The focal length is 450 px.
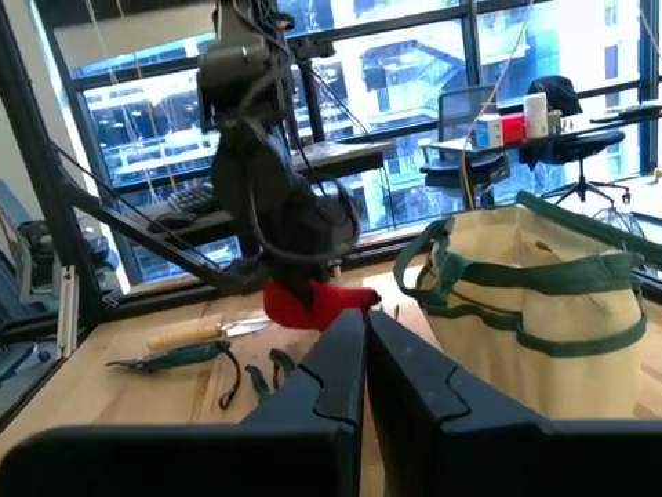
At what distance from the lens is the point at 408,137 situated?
369.0cm

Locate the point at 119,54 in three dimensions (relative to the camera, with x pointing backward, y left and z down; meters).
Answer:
(-3.309, 1.584, -1.450)

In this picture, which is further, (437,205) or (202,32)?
(437,205)

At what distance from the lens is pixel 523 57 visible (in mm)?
3557

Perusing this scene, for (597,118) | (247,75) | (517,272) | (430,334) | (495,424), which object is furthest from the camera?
(597,118)

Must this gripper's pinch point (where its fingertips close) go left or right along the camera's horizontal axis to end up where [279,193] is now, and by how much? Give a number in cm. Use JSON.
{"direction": "left", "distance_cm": 5.5}

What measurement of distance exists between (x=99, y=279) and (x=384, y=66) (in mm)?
3268

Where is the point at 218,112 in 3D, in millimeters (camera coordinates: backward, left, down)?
(-406, 102, -124)

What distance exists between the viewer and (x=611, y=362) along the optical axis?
262 mm

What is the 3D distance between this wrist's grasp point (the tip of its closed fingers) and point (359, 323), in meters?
0.015

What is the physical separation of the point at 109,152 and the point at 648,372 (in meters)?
3.834

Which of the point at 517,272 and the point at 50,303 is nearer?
the point at 517,272

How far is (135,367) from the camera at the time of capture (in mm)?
556

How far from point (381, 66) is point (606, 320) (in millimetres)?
3609

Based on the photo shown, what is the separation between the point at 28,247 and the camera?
2391 millimetres

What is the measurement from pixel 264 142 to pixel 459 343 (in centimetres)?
21.8

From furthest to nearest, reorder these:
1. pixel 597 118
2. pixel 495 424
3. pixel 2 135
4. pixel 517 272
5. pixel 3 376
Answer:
1. pixel 2 135
2. pixel 3 376
3. pixel 597 118
4. pixel 517 272
5. pixel 495 424

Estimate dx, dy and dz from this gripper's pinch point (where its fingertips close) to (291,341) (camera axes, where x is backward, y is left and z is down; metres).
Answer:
(-0.452, 0.059, 0.098)

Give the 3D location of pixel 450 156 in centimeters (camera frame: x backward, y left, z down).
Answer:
(-290.5, -77.2, -59.5)

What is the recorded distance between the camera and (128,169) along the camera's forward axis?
3.555 m

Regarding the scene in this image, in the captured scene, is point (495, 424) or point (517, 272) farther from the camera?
point (517, 272)

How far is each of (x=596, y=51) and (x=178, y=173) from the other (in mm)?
3490

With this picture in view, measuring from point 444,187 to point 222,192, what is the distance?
290.0 centimetres

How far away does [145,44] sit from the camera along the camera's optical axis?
10.831 feet

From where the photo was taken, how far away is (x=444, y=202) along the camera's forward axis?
12.455 feet

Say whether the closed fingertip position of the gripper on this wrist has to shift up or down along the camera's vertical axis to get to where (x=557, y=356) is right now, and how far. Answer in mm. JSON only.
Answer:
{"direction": "down", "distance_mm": 46}

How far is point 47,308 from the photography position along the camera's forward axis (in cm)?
270.4
